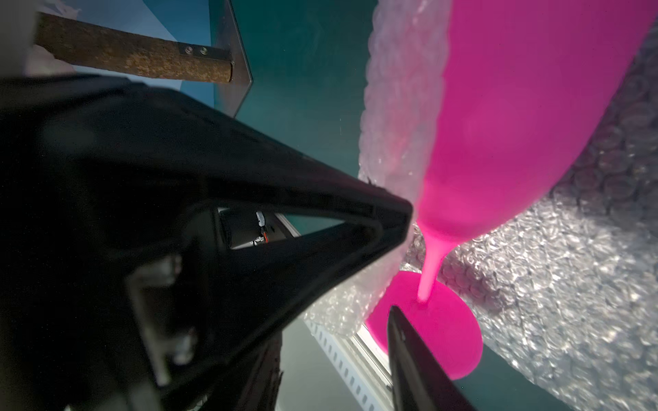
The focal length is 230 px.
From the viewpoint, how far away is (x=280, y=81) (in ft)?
0.976

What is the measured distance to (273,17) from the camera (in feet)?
0.930

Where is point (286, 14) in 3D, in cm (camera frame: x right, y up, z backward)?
(-4.8, 19.7, -26.5)

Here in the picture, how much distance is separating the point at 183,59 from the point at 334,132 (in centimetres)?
28.2

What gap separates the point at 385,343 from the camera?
0.376 feet

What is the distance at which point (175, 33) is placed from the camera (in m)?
0.474

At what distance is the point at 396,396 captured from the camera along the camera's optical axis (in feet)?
0.274

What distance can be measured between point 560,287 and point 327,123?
21.2 centimetres

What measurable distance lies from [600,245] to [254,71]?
15.30 inches

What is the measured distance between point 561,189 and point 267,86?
12.69 inches

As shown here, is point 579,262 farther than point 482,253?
No

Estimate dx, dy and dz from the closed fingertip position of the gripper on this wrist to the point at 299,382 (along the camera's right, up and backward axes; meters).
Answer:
(-0.052, -0.259, -0.318)

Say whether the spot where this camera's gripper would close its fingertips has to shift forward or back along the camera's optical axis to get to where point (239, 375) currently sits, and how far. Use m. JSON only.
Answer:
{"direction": "back", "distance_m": 0.033}

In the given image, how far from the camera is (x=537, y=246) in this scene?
0.132 meters

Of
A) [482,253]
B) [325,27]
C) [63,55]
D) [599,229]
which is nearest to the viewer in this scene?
[599,229]

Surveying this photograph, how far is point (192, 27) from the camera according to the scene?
0.477m

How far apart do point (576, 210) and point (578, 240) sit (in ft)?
0.049

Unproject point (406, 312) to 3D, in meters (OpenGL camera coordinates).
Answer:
(0.046, -0.061, -0.133)

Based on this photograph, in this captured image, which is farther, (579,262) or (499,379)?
(499,379)

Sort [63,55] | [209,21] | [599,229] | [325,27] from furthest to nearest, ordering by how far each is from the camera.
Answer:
[209,21], [63,55], [325,27], [599,229]

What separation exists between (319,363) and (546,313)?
301 millimetres

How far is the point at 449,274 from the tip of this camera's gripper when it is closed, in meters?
0.121

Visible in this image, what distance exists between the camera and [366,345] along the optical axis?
26.3 cm

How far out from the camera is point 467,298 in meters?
0.168

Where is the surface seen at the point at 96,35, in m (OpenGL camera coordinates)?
(-0.295, 0.193, -0.293)

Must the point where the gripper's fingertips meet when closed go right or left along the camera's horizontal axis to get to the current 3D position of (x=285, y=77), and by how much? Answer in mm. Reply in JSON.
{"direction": "left", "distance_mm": 53}

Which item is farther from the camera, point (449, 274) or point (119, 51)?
point (119, 51)
